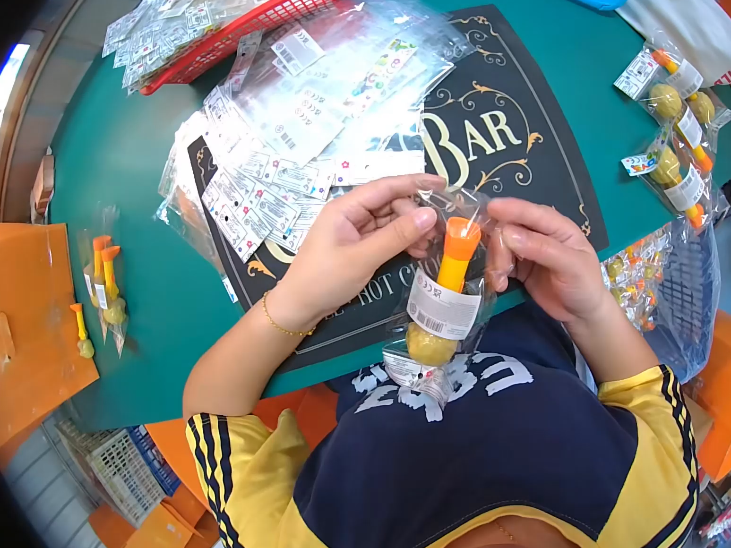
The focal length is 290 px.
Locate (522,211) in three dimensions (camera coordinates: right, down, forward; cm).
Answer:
(9.8, -4.0, 16.1)

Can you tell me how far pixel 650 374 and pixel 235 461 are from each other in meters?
0.45

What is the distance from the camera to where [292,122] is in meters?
0.25

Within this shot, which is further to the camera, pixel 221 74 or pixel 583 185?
pixel 221 74

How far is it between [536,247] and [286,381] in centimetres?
28.2

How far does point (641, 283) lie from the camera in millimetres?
537

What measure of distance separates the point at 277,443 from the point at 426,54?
41.1 centimetres

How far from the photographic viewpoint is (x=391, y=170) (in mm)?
247

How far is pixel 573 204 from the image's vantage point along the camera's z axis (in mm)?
218

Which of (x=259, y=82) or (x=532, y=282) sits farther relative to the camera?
(x=259, y=82)

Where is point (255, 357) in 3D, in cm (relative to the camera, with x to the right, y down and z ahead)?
(-9.7, 7.1, 23.4)

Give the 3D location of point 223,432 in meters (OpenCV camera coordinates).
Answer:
(-0.149, 0.158, 0.238)

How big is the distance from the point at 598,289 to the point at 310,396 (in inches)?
22.00

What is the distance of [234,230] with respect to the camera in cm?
28.7

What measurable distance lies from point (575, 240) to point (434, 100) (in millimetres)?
174

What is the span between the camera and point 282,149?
0.26 meters

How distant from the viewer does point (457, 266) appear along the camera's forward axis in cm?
19.4

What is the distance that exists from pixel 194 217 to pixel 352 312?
8.77 inches

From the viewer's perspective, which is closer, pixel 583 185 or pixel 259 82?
pixel 583 185

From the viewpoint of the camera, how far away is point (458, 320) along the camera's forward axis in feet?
0.65

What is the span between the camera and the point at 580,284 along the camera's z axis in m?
0.16
